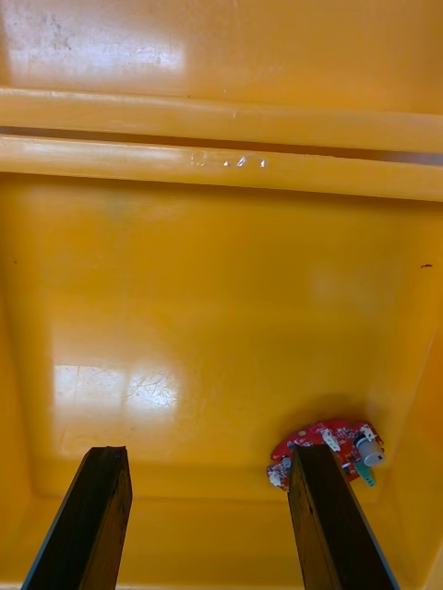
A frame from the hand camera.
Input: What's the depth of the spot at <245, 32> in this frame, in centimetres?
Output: Roughly 19.0 cm from the viewpoint.
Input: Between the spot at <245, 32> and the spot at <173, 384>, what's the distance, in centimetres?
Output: I get 22.6 cm.
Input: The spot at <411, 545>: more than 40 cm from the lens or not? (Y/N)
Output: N
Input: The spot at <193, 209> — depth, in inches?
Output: Somewhere near 8.7 in.
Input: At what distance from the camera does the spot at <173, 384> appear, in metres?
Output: The camera is 0.268 m from the spot at <173, 384>.
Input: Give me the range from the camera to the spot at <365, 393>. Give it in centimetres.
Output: Close to 27.4 cm.
